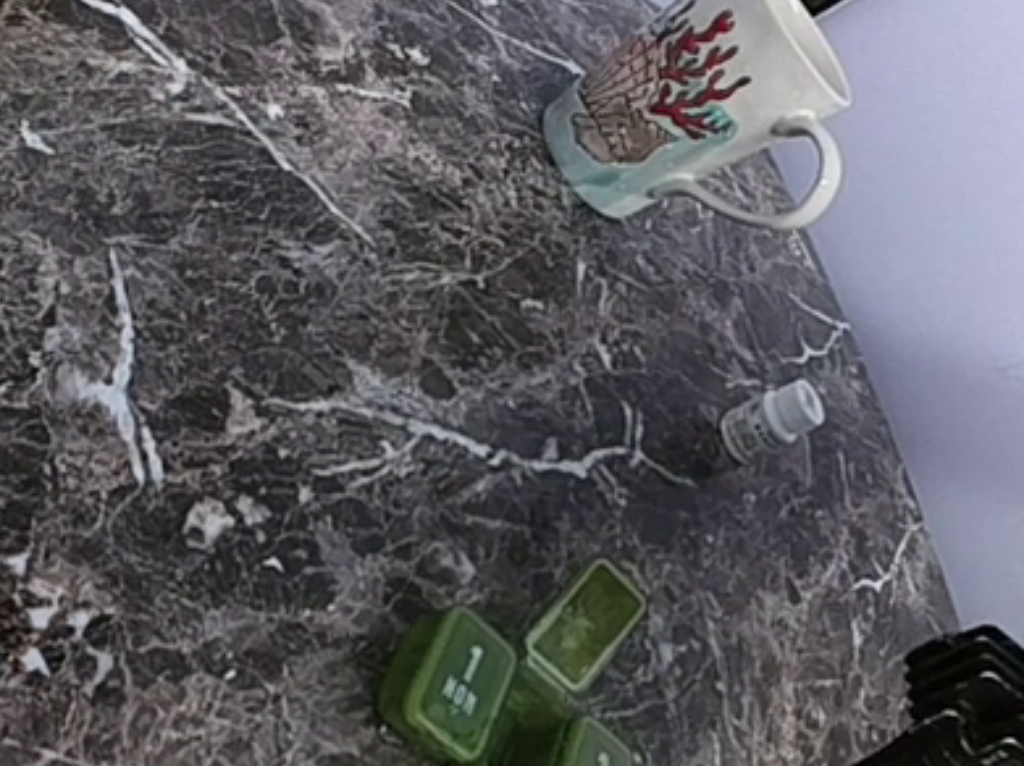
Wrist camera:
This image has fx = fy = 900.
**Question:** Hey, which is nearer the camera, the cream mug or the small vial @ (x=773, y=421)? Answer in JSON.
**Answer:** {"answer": "cream mug"}

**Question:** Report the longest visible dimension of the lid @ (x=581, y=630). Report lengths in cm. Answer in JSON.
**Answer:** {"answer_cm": 4}

